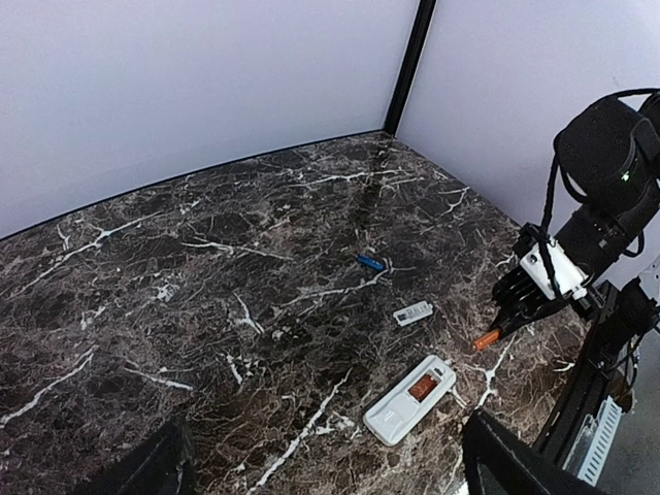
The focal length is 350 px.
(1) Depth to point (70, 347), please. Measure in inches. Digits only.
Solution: 13.5
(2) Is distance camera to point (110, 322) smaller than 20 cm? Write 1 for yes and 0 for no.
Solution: 0
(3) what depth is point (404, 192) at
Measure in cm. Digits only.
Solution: 71.7
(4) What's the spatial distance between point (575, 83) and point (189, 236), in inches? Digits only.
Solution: 32.5
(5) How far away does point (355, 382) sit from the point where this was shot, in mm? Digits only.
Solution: 394
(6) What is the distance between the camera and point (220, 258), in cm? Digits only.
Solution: 49.5
